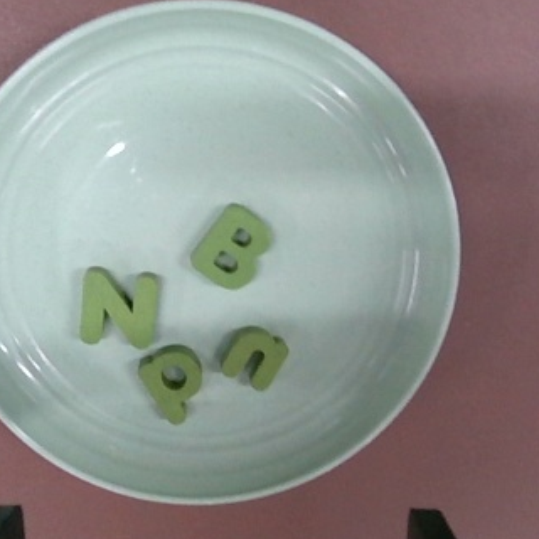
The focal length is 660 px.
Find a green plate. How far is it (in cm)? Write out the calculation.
Location: (32, 142)
Opposite edges: (197, 0), (197, 502)
Apparent span = 502 − 0 = 502 px
Actual span ≈ 19.8 cm
Distance from the camera = focal length × actual span / apparent span = 660 × 19.8 / 502 = 26.0 cm
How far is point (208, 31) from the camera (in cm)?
23.4
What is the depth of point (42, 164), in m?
0.250
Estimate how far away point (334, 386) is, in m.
0.293
